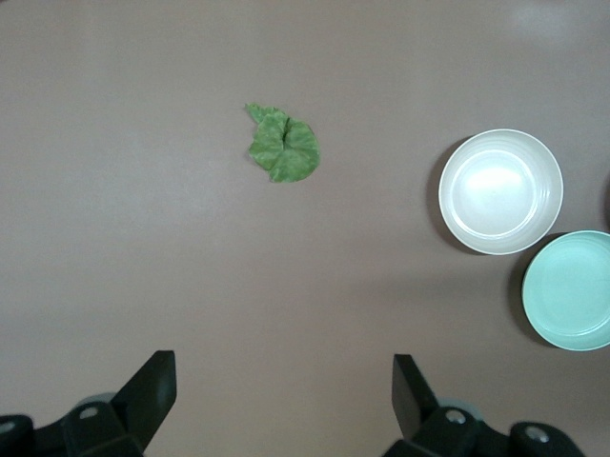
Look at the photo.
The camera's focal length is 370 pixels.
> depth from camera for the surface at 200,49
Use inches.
Roughly 22.8 in from the viewpoint.
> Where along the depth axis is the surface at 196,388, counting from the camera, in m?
Somewhere near 0.620 m.
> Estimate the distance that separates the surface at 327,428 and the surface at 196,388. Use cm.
roughly 23.2 cm
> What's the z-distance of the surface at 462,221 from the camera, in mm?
Close to 599 mm.
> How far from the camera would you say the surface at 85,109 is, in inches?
It's roughly 23.0 in from the lens.
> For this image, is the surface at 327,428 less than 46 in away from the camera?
yep
